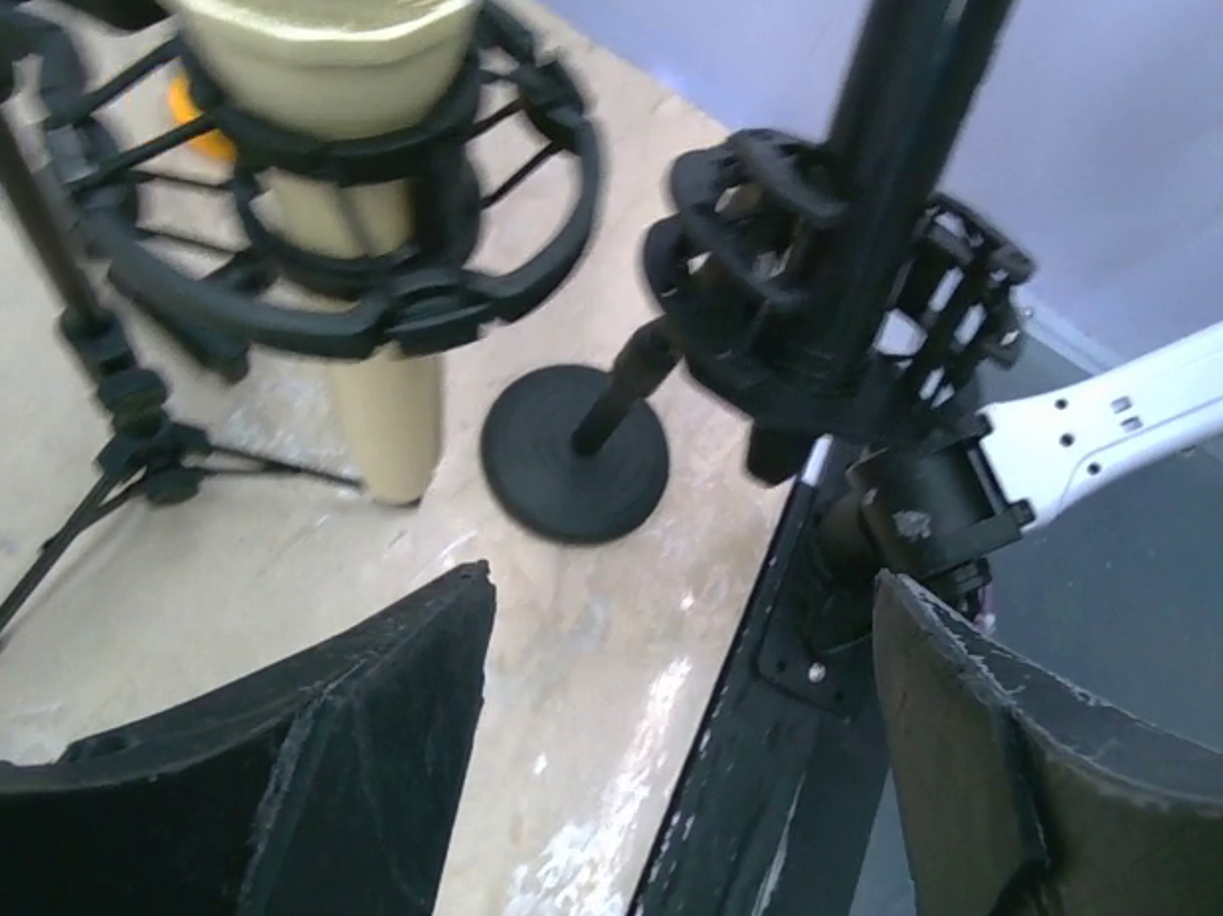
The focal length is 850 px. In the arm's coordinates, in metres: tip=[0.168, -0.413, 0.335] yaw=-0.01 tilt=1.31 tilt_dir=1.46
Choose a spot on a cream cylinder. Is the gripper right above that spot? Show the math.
Cream cylinder: pixel (329, 44)
Spot straight below the gripper: (469, 762)
Gap right in the image ≈ -0.069 m
Gap up in the image ≈ 0.062 m
Image right, in the arm's axes = (cos(yaw), sin(yaw)) = (cos(-0.01), sin(-0.01)) = (1.000, -0.010)
Image up, in the arm's axes = (-sin(yaw), cos(yaw)) = (0.010, 1.000)
Move = gap right × image right + gap up × image up = -0.069 × (1.000, -0.010) + 0.062 × (0.010, 1.000) = (-0.068, 0.063) m
Goal = tip + move = (0.168, -0.413) + (-0.068, 0.063) = (0.100, -0.350) m
Distance to move = √((-0.068)² + 0.063²) = 0.093 m
Lined up (within 0.02 m)? 0.093 ≥ 0.02, so no
